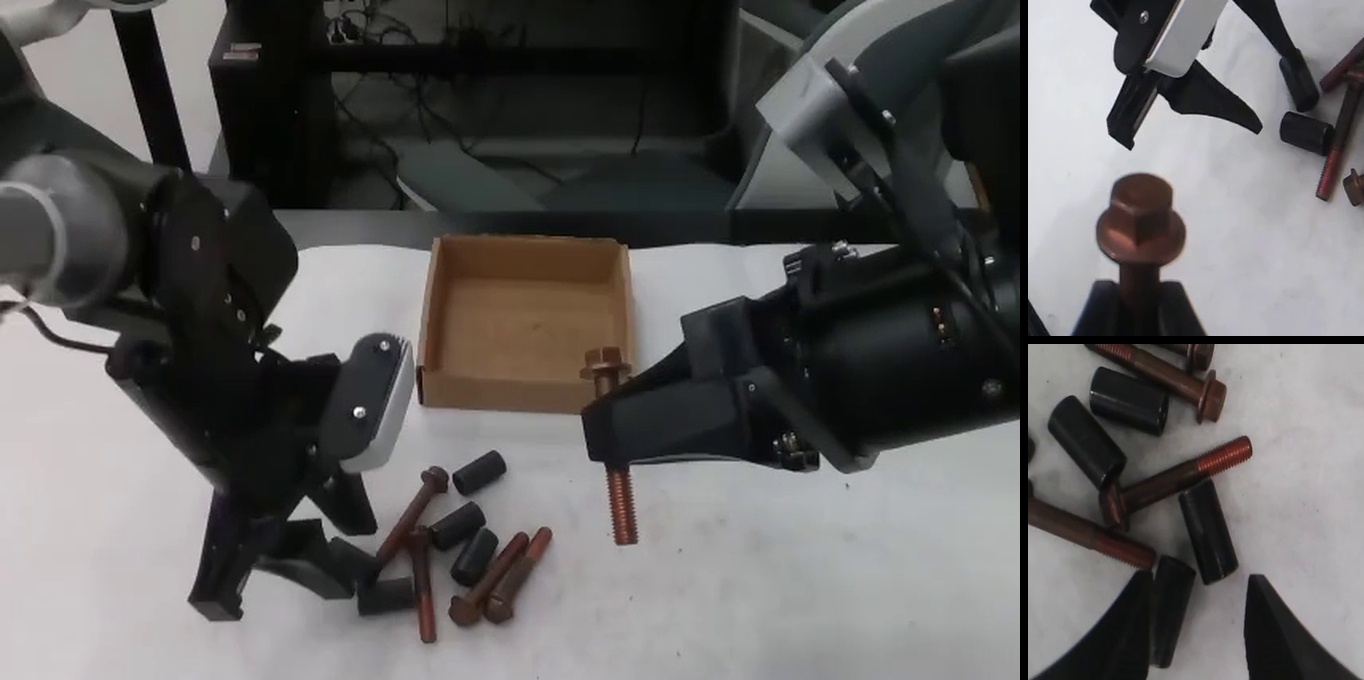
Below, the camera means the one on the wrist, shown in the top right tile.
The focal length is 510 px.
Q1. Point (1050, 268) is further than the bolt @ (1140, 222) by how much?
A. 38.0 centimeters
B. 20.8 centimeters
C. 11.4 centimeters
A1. A. 38.0 centimeters

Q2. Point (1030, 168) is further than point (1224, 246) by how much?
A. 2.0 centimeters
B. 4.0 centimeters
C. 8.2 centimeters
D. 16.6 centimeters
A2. D. 16.6 centimeters

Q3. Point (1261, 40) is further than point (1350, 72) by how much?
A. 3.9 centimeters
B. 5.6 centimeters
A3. B. 5.6 centimeters

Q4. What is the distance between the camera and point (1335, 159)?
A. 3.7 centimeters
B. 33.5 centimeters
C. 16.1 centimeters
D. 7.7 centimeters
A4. B. 33.5 centimeters

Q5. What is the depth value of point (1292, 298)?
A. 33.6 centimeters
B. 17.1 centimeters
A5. A. 33.6 centimeters

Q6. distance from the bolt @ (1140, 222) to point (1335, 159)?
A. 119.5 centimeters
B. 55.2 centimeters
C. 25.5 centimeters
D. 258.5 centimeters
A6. C. 25.5 centimeters

